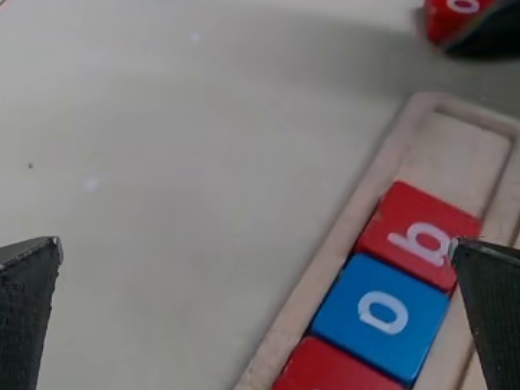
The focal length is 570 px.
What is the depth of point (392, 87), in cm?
22.6
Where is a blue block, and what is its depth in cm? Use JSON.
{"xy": [382, 315], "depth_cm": 16.1}
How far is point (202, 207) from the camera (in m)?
0.194
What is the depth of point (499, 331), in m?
0.087
